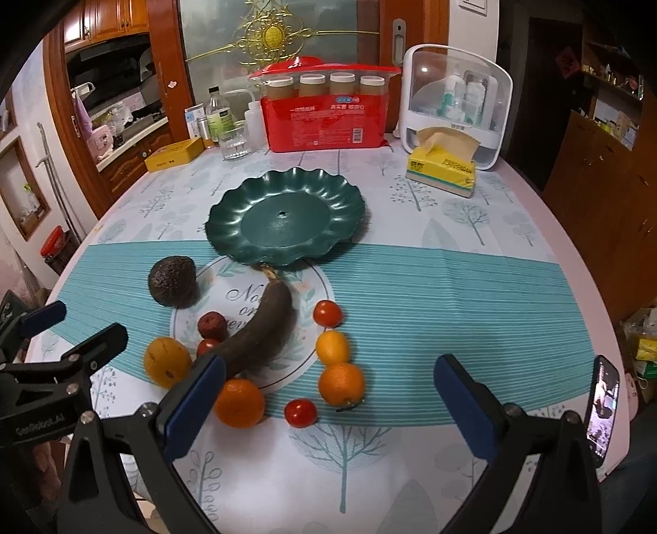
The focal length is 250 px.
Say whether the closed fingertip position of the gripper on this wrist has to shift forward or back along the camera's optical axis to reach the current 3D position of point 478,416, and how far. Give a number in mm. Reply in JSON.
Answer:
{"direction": "back", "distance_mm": 61}

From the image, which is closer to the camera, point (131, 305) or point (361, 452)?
point (361, 452)

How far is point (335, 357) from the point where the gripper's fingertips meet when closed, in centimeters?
9.1

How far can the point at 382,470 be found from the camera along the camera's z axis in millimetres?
168

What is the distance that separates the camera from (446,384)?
0.319ft

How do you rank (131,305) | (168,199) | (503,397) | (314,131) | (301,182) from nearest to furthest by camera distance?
(503,397) < (131,305) < (301,182) < (168,199) < (314,131)

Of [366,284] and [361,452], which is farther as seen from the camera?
[366,284]

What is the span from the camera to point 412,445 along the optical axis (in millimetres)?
180

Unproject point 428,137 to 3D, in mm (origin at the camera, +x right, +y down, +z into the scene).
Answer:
(189, -278, 395)

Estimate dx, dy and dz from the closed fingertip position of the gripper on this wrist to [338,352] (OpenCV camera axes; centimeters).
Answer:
(0.6, 2.5, 8.7)

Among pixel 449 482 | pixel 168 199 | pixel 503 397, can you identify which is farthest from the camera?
pixel 168 199

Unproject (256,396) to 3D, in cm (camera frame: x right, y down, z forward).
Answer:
(-6.1, 9.4, 18.7)

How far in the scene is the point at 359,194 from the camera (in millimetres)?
369

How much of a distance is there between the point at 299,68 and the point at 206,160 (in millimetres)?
354

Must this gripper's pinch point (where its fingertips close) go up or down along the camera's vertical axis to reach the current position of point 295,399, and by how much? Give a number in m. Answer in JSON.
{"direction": "down", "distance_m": 0.063}

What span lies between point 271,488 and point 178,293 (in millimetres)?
228

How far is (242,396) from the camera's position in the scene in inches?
7.05

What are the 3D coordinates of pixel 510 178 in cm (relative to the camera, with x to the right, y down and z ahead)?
(47.1, -27.0, 48.6)

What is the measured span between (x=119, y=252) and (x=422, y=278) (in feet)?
1.736

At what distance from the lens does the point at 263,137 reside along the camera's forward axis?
0.587 meters

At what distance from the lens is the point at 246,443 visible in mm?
185

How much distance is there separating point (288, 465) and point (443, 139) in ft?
1.771

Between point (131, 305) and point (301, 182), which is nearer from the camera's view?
point (131, 305)

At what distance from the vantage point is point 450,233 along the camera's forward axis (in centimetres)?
34.8

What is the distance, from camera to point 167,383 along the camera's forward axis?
18.8 cm

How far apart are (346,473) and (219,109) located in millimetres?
826

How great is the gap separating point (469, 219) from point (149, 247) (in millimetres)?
556
